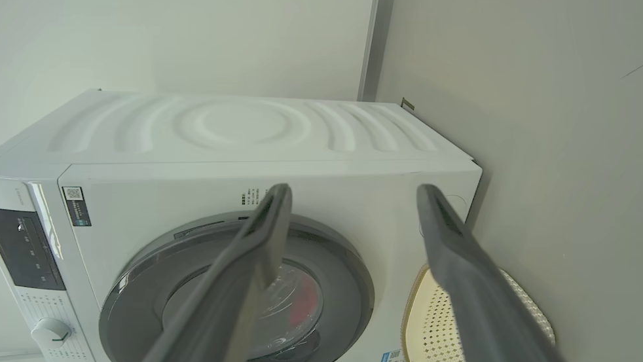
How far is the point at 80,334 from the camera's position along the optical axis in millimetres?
537

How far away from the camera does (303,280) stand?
621 mm

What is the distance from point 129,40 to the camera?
31.53 inches

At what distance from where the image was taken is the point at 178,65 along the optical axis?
0.86 m

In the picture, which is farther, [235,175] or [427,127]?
[427,127]

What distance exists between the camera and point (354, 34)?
930mm

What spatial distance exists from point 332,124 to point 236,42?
0.40 m

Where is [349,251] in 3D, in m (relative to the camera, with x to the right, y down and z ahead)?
(0.046, 0.113, 0.522)

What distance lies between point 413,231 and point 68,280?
1.786 ft

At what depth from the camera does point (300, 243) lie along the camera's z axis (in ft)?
1.63

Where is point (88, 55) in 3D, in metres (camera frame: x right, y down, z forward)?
(-0.577, -0.311, 0.795)

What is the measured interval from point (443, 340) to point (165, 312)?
52.2 cm

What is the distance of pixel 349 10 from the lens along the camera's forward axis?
893mm

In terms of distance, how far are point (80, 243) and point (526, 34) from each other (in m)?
0.74

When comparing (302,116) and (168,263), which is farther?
(302,116)

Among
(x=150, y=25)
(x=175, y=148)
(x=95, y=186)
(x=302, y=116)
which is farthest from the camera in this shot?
(x=150, y=25)

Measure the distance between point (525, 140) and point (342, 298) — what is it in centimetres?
40.7

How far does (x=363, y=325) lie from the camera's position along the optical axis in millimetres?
615

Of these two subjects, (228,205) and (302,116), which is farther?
(302,116)

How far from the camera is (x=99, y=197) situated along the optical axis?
1.406 ft

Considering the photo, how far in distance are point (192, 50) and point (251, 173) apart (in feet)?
1.84

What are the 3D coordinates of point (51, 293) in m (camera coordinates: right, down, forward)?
(-0.399, 0.167, 0.492)

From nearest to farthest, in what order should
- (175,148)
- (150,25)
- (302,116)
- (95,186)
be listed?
(95,186) < (175,148) < (302,116) < (150,25)
